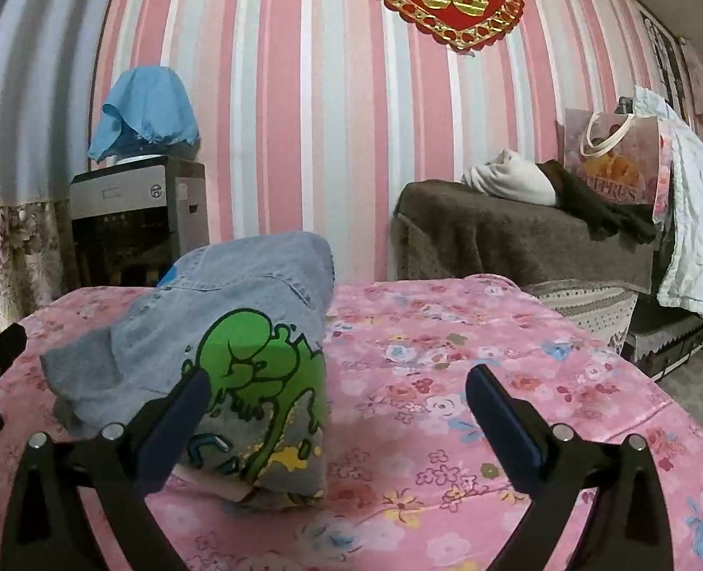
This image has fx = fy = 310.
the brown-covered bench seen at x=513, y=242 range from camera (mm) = 571
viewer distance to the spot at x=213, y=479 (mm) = 134
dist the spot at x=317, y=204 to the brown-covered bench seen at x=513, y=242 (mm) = 633
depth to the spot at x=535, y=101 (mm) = 935
